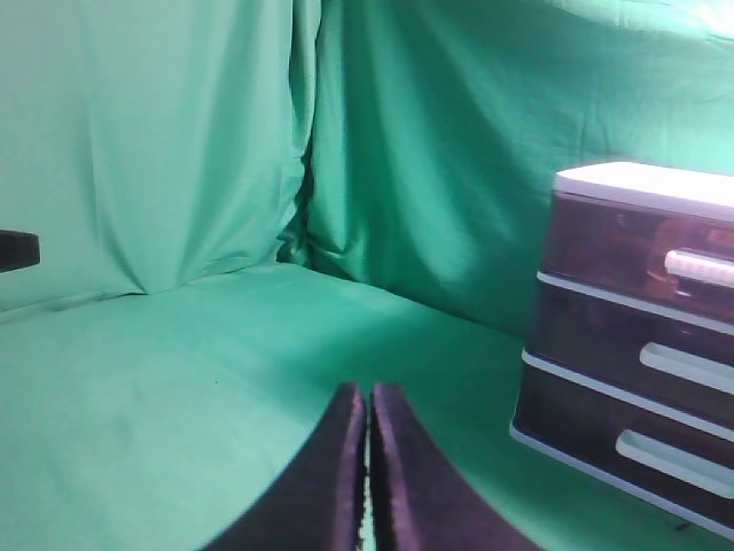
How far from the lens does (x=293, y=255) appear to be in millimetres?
1120

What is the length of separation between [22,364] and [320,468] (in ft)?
2.51

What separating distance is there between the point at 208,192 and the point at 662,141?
686 mm

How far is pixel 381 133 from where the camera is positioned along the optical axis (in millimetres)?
944

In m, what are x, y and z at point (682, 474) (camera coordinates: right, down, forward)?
(0.264, 0.185, 0.478)

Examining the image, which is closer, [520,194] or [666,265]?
[666,265]

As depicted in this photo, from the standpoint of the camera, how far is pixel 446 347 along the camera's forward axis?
2.688ft

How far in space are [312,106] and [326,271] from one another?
0.31 m

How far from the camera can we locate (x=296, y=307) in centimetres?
92.9

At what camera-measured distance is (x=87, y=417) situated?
2.004ft

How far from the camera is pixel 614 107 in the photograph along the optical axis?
0.71 m

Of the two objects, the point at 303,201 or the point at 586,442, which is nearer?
the point at 586,442

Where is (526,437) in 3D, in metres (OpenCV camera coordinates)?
(0.168, 0.196, 0.604)

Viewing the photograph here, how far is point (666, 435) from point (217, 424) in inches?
17.42

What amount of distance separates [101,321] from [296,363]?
31.6 centimetres

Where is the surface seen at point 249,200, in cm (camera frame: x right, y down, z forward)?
(-21.6, -9.7, 101.0)

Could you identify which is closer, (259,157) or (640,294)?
(640,294)

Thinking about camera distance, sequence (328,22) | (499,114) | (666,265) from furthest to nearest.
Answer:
(328,22) > (499,114) > (666,265)

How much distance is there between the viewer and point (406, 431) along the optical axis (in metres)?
0.09

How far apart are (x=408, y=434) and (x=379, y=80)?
89.6 centimetres

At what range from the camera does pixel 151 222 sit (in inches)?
35.44

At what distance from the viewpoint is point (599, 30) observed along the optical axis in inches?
27.71

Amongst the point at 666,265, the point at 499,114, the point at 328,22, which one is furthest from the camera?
the point at 328,22
